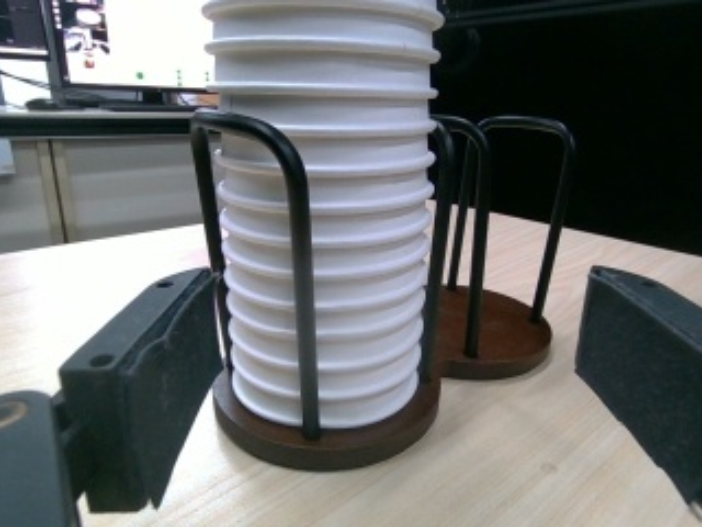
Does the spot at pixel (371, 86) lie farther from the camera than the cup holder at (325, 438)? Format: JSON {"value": false}
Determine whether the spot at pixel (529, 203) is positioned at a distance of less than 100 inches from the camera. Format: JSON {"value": true}
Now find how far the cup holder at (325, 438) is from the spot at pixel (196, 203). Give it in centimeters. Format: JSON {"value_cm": 149.0}
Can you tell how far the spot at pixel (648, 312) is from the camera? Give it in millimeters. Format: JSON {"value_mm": 78}
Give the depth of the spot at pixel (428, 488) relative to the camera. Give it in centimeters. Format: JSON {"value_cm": 17.8}
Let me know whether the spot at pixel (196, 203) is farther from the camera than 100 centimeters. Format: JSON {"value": true}
